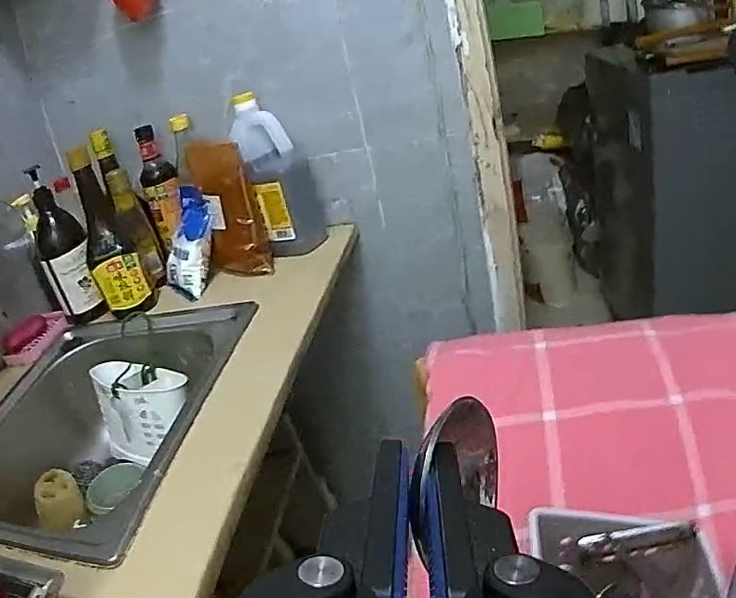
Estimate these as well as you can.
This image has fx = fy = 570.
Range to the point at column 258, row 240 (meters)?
It's about 0.826 meters away.
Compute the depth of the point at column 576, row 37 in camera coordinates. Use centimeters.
About 184.5 centimeters from the camera.
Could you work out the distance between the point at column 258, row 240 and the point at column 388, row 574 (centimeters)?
~77.8 centimeters
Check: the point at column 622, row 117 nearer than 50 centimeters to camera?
Nope
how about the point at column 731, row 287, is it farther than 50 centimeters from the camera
Yep
